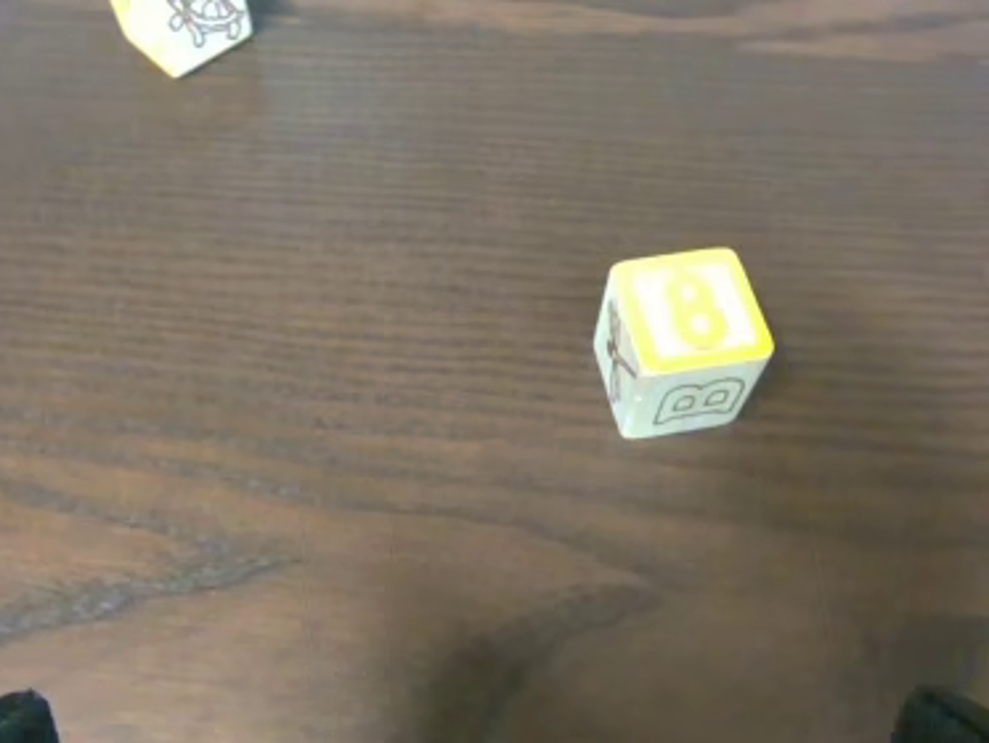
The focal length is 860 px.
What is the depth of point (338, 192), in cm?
24.2
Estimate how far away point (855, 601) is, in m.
0.19
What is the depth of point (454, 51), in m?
0.27
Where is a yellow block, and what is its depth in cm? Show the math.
Pixel: (682, 343)
Edges: (667, 255), (698, 427)
Span in pixels = √((698 − 667)² + (427 − 255)²) = 175 px
Actual span ≈ 4.1 cm
Depth = focal length × actual span ÷ span in pixels = 860 × 4.1 ÷ 175 = 20.1 cm
